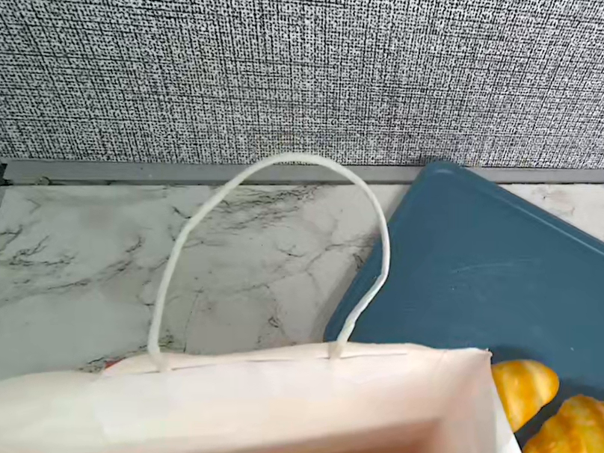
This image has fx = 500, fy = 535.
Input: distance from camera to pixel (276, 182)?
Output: approximately 55.9cm
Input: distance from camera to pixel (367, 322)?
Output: approximately 48.0cm
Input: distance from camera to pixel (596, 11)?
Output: approximately 41.9cm
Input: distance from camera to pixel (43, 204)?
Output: approximately 54.8cm
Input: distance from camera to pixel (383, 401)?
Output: approximately 26.9cm
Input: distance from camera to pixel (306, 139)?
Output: approximately 56.3cm
